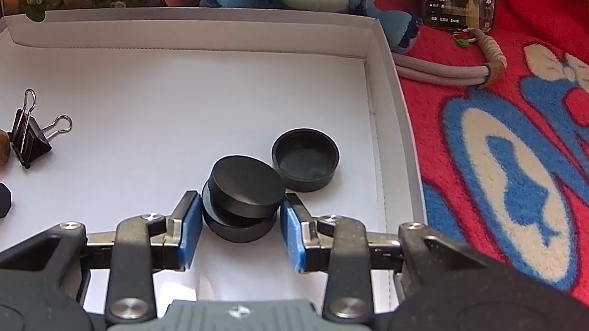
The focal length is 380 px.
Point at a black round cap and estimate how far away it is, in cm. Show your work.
Location: (305, 156)
Endpoints: (272, 160), (338, 160)
Size in pixels = 338 - 272 = 66 px
True size ≈ 3.3 cm
Distance = focal length · true size / size in pixels = 380 · 3.3 / 66 = 19.0 cm
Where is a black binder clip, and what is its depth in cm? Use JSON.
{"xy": [28, 138], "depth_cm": 19.2}
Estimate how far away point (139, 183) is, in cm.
18.7
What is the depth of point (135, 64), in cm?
25.6
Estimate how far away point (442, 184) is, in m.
0.175
